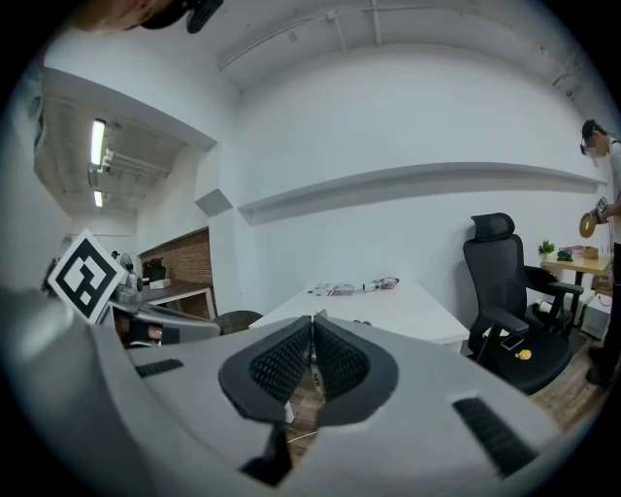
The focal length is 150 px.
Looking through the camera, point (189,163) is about 167.6 cm away.
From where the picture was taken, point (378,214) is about 92.6 cm away.
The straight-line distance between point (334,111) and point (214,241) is 150.8 cm.
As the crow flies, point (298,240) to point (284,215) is 24.5 cm.
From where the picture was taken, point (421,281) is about 82.9 cm away.
